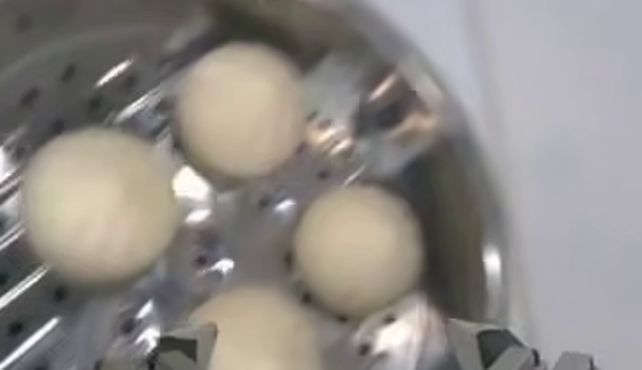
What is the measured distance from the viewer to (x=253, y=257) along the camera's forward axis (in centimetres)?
32.8

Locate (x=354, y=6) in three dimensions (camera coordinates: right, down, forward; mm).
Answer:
(18, -98, 327)

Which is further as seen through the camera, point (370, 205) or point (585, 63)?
point (585, 63)

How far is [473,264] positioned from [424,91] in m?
0.099

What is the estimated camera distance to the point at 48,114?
1.005 ft

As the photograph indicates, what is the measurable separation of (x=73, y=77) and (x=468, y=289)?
0.794ft

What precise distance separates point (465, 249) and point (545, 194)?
0.320m

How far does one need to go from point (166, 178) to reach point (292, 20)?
0.116m

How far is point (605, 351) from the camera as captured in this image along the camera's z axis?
1.699ft

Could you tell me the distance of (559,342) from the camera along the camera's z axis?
555mm

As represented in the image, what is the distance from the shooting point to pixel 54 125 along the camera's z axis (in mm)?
307

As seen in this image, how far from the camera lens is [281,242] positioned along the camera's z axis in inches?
13.14

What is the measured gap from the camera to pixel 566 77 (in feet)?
1.943

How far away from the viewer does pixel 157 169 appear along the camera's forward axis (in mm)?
288

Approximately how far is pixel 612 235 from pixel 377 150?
307 mm

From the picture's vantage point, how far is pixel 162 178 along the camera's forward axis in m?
0.290

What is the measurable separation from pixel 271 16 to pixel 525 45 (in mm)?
404

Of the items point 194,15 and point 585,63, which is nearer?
point 194,15

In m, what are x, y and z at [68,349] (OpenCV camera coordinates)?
(-0.124, 0.081, 0.282)

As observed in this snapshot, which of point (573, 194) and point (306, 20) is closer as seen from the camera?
point (306, 20)

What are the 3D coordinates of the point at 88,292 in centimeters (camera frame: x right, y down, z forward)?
(-11.8, 5.4, 29.1)
